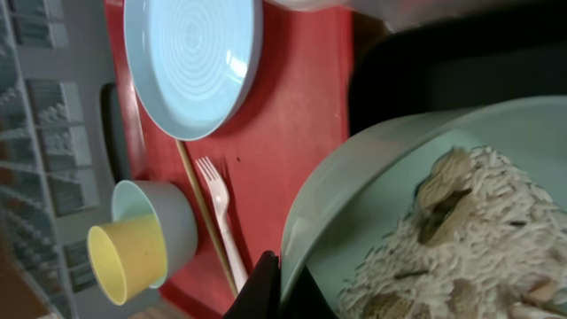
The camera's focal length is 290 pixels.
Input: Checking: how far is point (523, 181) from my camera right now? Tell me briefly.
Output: Point (523, 181) appears at a camera distance of 0.10 m.
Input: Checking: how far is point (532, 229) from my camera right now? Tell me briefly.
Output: Point (532, 229) appears at a camera distance of 0.10 m.
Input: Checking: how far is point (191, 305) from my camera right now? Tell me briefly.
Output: Point (191, 305) appears at a camera distance of 0.35 m.
